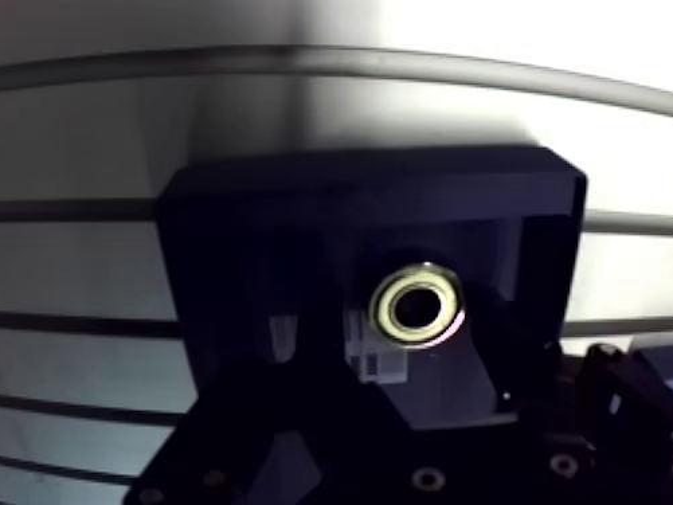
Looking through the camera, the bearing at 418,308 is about 7.0 in away.
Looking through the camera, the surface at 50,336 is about 7.5 in away.
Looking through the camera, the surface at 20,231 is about 6.6 in away.
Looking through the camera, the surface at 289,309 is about 7.1 in away.
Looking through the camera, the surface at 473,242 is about 6.9 in away.
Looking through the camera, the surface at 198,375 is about 6.4 in away.
